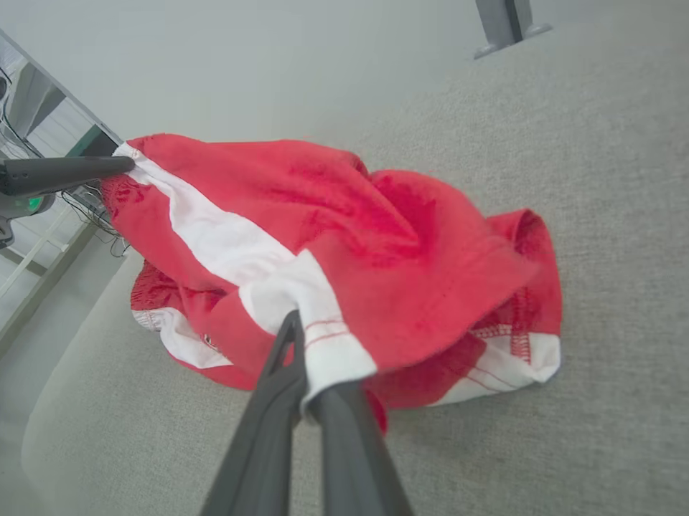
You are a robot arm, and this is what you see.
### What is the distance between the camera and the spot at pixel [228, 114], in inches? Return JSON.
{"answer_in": 33.9}

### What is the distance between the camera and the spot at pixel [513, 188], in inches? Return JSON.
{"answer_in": 8.2}

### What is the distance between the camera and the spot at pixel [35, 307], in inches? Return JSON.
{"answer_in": 84.7}

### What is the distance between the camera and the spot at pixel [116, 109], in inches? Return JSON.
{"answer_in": 36.3}

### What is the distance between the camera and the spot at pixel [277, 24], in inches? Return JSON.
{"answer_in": 26.3}

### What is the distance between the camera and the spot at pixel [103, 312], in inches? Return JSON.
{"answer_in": 18.2}

